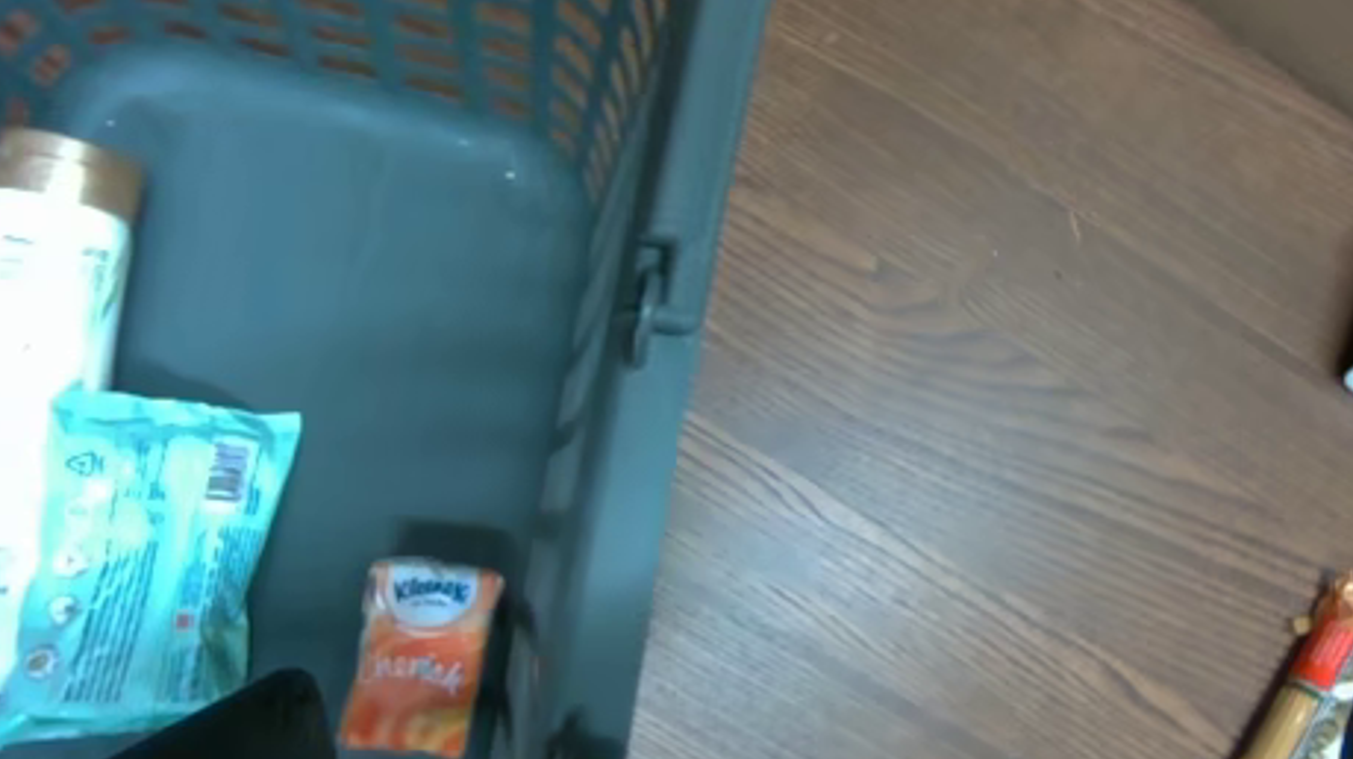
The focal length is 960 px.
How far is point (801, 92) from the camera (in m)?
0.52
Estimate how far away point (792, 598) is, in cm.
47.6
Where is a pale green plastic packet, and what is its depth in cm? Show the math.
Pixel: (166, 469)
Opposite edges: (111, 729), (179, 404)
Size in the image = sqrt((179 - 111)^2 + (729 - 404)^2) = 332 px
Real size: about 12.3 cm
Distance = focal length * real size / size in the image = 960 * 12.3 / 332 = 35.6 cm
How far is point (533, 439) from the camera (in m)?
0.43
